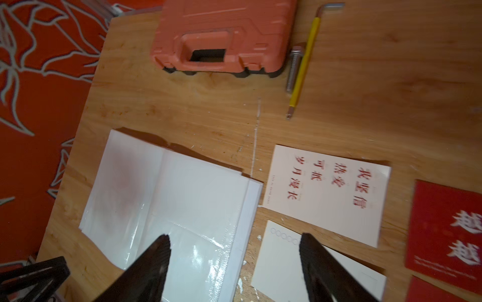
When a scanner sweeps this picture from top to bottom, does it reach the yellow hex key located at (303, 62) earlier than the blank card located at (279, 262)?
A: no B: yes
B

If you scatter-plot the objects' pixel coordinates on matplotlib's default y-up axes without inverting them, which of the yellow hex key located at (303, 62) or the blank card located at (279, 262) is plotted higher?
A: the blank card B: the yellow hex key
A

